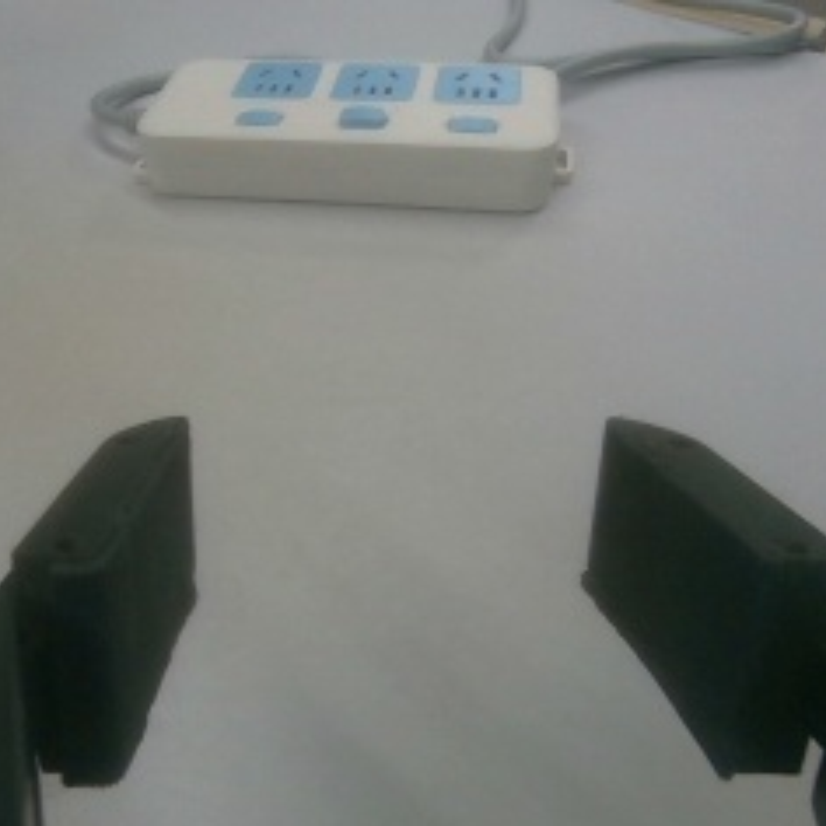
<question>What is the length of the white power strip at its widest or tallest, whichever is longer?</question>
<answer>162 mm</answer>
